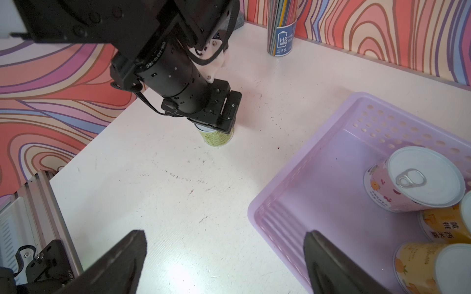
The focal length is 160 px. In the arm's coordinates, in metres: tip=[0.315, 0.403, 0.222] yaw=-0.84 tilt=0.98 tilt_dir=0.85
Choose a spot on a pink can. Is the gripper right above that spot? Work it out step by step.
Pink can: at (413, 178)
Where the gripper would land: (251, 243)
Error right in the image ≈ 0.221 m
Error up in the image ≈ 0.071 m
Image right, in the arm's axes = (cos(yaw), sin(yaw)) = (cos(-0.84), sin(-0.84)) = (0.667, -0.745)
Image up, in the arm's axes = (-sin(yaw), cos(yaw)) = (0.745, 0.667)
Move = error right × image right + error up × image up = 0.221 × (0.667, -0.745) + 0.071 × (0.745, 0.667) = (0.200, -0.117) m
Target = tip + move = (0.315, 0.403) + (0.200, -0.117) = (0.515, 0.286) m
Length of the move = √(0.200² + (-0.117)²) = 0.232 m
Lined up (within 0.02 m)? 0.232 ≥ 0.02, so no
